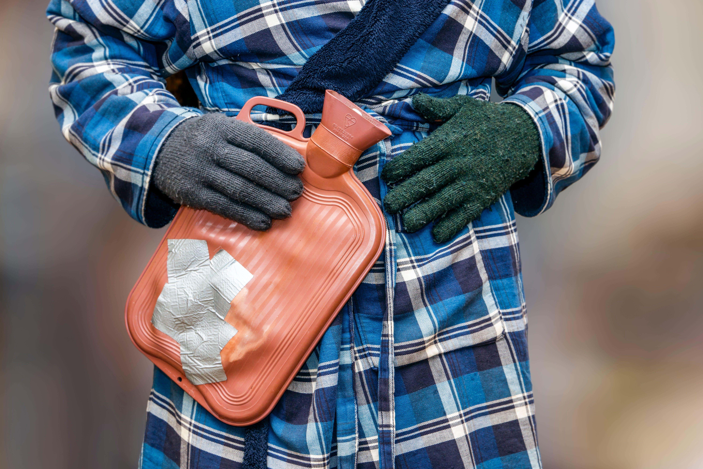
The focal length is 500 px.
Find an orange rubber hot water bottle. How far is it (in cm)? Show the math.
Position in the image: (263, 278)
Opposite edges: (181, 385), (375, 121)
Apparent span = sqrt((375 - 181)^2 + (385 - 121)^2) = 328 px
Physical span: about 32.1 cm
Distance from the camera = focal length * physical span / apparent span = 500 * 32.1 / 328 = 48.9 cm
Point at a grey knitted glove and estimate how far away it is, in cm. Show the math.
Position in the image: (230, 170)
Opposite edges: (161, 150), (301, 191)
Apparent span = sqrt((301 - 161)^2 + (191 - 150)^2) = 146 px
Physical span: about 14.5 cm
Distance from the camera = focal length * physical span / apparent span = 500 * 14.5 / 146 = 49.7 cm
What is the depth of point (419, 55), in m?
0.547
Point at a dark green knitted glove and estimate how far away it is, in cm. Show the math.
Position in the image: (460, 163)
Opposite edges: (389, 212), (526, 111)
Apparent span = sqrt((526 - 389)^2 + (212 - 111)^2) = 170 px
Physical span: about 18.4 cm
Distance from the camera = focal length * physical span / apparent span = 500 * 18.4 / 170 = 54.1 cm
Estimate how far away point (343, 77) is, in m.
0.535
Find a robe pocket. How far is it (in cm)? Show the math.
Position in the image: (447, 337)
Opposite edges: (393, 348), (505, 324)
Apparent span = sqrt((505 - 393)^2 + (348 - 324)^2) = 115 px
Physical span: about 12.3 cm
Distance from the camera = focal length * physical span / apparent span = 500 * 12.3 / 115 = 53.5 cm
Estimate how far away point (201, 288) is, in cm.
50.3
